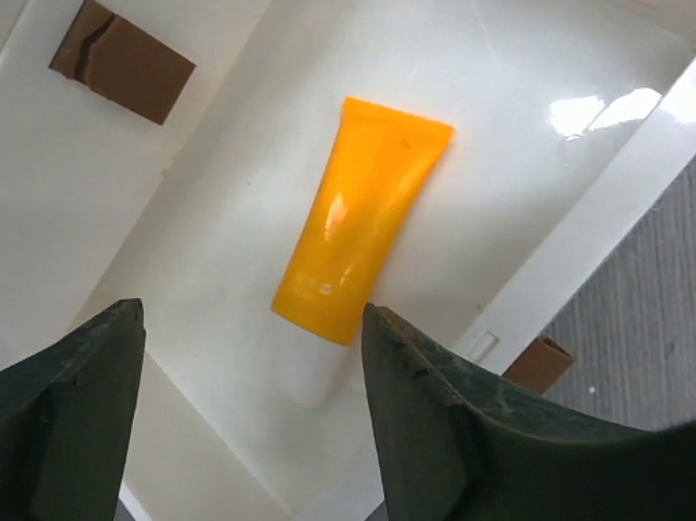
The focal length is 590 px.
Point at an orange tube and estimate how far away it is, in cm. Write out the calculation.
Pixel: (391, 144)
Edges: (320, 335), (400, 113)
Size in the image = √((400 − 320)² + (335 − 113)²) = 236 px
Real size ≈ 9.1 cm
Depth = focal length × real size ÷ size in the image = 590 × 9.1 ÷ 236 = 22.8 cm
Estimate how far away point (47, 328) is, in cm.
21.3
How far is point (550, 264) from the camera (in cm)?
14.6
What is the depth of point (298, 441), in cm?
25.2
